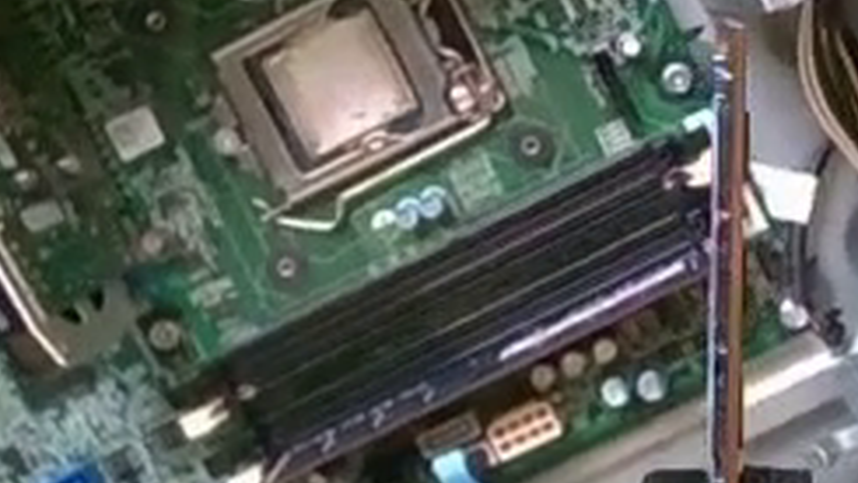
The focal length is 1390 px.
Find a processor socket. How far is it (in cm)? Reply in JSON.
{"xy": [362, 78], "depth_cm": 37.0}
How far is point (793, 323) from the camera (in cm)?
38.3
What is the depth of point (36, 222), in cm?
32.6
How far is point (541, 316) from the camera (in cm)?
36.7
